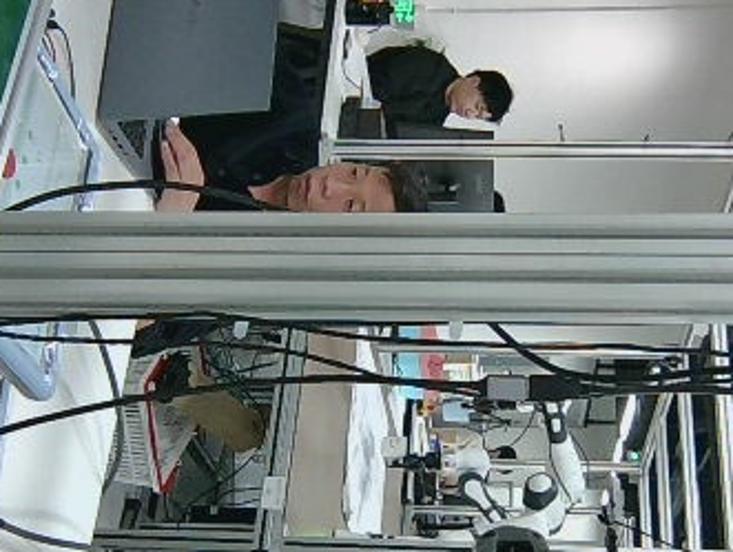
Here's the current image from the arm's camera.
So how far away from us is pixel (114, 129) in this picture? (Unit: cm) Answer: 135.0
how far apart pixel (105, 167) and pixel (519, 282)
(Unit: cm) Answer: 82.3
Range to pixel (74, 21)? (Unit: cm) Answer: 128.0
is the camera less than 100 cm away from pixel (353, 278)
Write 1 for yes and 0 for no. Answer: 1
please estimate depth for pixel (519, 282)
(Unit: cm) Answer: 59.9
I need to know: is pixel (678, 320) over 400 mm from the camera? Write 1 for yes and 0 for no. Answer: 1
